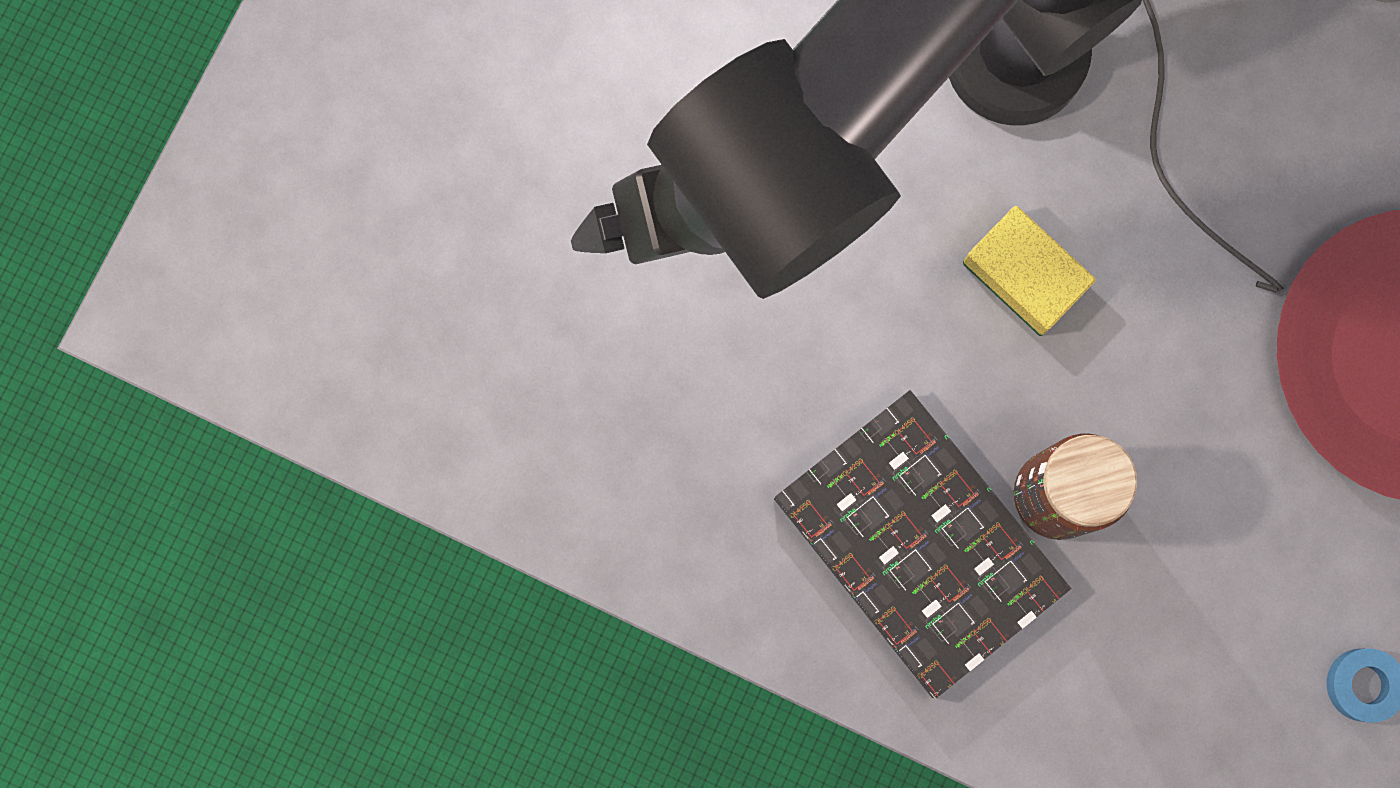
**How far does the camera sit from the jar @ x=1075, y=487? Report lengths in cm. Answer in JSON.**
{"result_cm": 148}

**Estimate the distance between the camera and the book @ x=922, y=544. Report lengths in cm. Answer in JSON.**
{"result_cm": 159}

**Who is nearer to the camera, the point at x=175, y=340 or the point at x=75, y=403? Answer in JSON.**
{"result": "point at x=175, y=340"}

